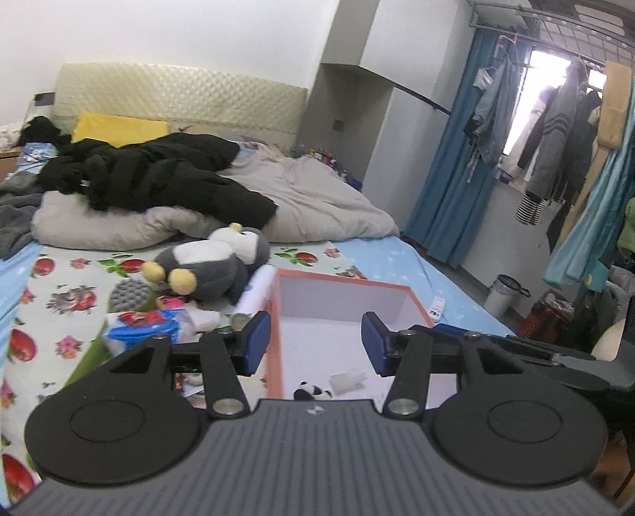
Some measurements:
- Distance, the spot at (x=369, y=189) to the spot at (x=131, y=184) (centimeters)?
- 187.0 cm
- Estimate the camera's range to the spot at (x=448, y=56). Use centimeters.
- 189.7 cm
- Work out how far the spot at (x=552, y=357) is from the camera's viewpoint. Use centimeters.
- 15.0 cm
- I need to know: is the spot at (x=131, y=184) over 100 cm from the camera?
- no
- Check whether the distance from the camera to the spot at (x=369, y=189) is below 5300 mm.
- yes
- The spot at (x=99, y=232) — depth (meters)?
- 0.642 m
